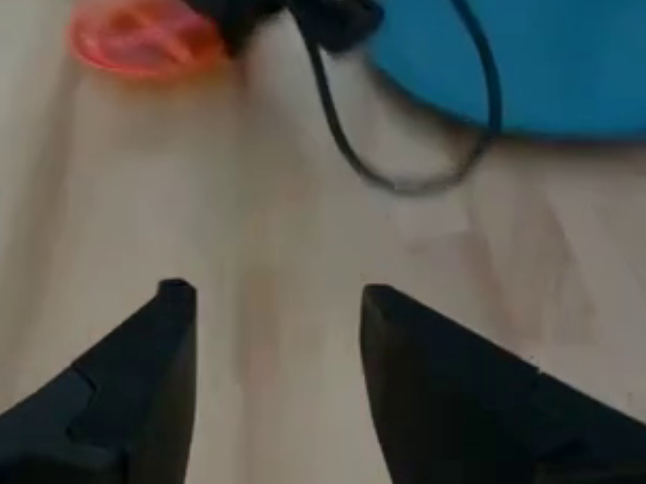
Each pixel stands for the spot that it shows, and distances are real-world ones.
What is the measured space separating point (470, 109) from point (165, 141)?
20.3 cm

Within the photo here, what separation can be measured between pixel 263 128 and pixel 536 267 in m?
0.191

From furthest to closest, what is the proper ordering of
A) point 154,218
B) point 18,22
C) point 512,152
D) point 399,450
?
point 18,22 → point 512,152 → point 154,218 → point 399,450

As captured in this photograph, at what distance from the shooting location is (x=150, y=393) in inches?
2.68

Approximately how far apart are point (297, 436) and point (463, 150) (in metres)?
0.223

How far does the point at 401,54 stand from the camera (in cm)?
51.4

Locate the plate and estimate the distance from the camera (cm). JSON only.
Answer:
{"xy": [146, 33], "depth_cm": 51.6}

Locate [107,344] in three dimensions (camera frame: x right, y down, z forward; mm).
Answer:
(-26, 12, 80)

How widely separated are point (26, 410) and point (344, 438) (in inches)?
10.39

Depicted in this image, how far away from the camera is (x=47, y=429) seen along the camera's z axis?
59 millimetres

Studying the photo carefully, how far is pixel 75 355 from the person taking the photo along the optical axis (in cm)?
33.4

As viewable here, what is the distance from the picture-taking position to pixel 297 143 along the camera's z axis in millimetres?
450

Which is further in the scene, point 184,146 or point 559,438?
point 184,146

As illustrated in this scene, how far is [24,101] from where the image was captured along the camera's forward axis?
1.572 feet

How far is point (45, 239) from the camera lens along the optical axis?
1.261 ft

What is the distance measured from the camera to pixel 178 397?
0.276 ft

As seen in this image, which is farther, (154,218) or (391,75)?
(391,75)

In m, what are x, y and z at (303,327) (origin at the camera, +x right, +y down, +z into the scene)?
(-0.011, 0.043, 0.353)
